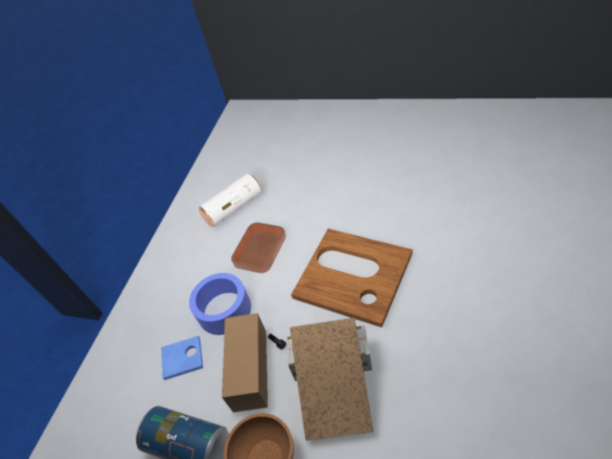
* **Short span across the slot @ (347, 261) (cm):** 5.0
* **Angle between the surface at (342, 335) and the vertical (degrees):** 58
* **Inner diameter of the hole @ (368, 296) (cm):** 2.9
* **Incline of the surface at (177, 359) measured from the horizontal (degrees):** 0
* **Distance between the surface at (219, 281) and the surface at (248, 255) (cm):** 9.8
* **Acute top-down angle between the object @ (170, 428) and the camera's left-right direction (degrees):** 19
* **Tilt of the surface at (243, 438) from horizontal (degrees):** 63
